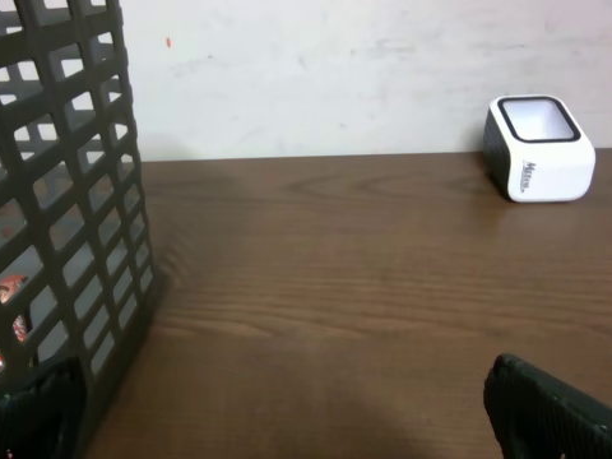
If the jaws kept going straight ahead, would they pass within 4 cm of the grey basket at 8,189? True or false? false
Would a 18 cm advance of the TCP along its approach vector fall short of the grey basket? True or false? false
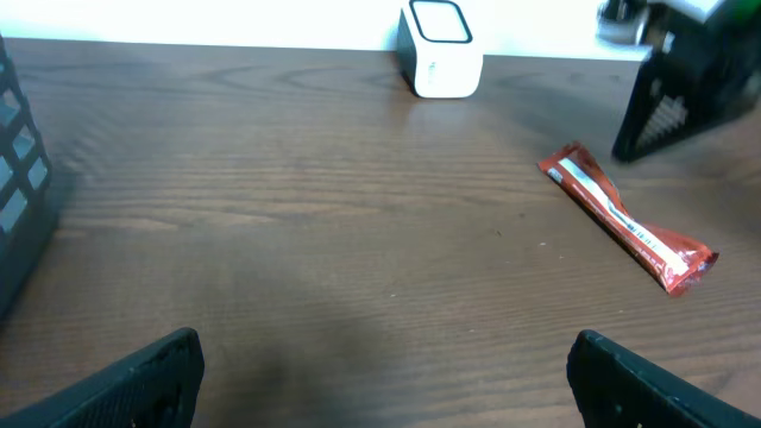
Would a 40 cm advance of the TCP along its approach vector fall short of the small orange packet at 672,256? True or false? false
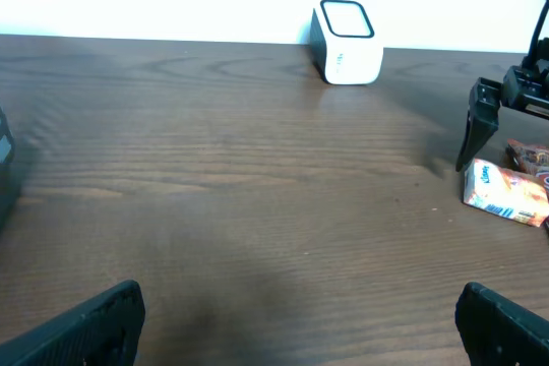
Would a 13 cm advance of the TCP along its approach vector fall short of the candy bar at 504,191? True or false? true
